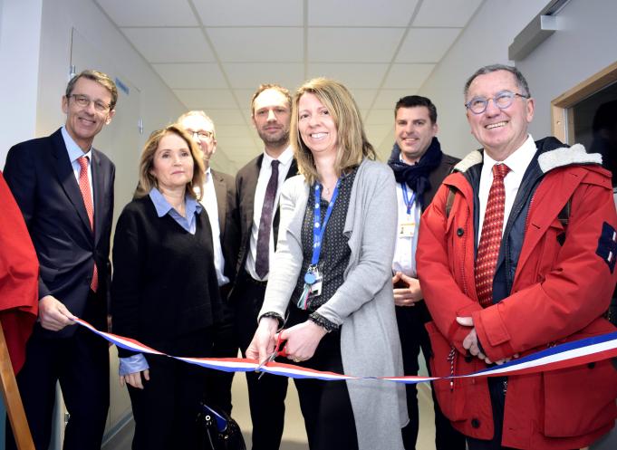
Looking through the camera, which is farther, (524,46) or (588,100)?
(524,46)

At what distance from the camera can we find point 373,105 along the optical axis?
19.4 feet

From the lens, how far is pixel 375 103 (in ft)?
19.1

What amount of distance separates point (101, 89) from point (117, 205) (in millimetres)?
1615

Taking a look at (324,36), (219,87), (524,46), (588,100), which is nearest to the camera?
(588,100)

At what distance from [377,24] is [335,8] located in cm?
45

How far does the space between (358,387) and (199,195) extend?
135 centimetres

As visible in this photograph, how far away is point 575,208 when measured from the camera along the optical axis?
1361mm

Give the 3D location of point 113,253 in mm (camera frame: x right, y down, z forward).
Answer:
(-827, 123, 1908)

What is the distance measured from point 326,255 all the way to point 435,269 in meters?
0.41

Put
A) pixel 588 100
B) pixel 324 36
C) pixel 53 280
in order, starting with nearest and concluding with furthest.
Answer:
1. pixel 53 280
2. pixel 588 100
3. pixel 324 36

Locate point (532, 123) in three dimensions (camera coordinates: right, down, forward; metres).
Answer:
(1.43, -0.65, 2.88)

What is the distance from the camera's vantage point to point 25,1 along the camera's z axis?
265cm

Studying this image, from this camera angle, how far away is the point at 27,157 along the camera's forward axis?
1982 mm

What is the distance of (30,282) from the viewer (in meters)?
1.61

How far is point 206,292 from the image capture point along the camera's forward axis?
197 cm

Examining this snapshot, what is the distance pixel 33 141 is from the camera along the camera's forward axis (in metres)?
2.05

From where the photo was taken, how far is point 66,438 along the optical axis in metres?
1.97

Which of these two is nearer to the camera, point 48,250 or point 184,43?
point 48,250

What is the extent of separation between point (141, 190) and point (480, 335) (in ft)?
5.15

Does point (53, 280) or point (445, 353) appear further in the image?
point (53, 280)

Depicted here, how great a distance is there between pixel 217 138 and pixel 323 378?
6.89m

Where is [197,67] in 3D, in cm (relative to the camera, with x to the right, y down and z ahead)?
(-115, -165, 469)
